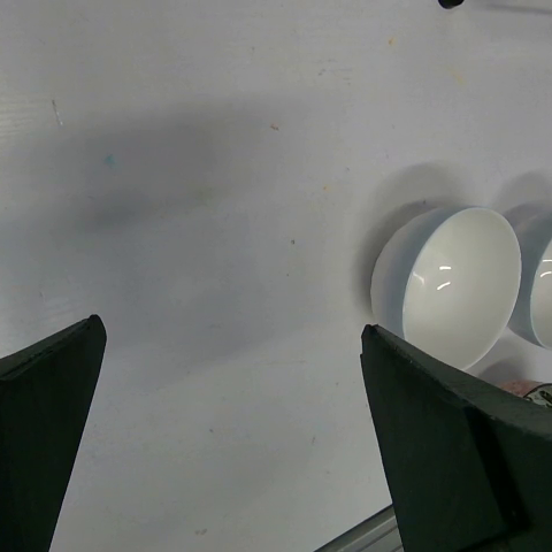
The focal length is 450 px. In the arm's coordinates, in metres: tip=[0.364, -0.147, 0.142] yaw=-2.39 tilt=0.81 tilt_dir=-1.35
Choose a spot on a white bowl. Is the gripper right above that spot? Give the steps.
White bowl: at (446, 273)
Where the gripper would land: (137, 268)
Error right in the picture ≈ 0.237 m
Error up in the picture ≈ -0.019 m
Picture right, in the arm's axes = (cos(yaw), sin(yaw)) = (cos(-2.39), sin(-2.39)) = (-0.731, -0.683)
Picture up, in the arm's axes = (-sin(yaw), cos(yaw)) = (0.683, -0.731)
Move = error right × picture right + error up × picture up = 0.237 × (-0.731, -0.683) + (-0.019) × (0.683, -0.731) = (-0.186, -0.148) m
Goal = tip + move = (0.364, -0.147) + (-0.186, -0.148) = (0.178, -0.295) m
Distance to move = √((-0.186)² + (-0.148)²) = 0.238 m
Lined up (within 0.02 m)? 0.238 ≥ 0.02, so no
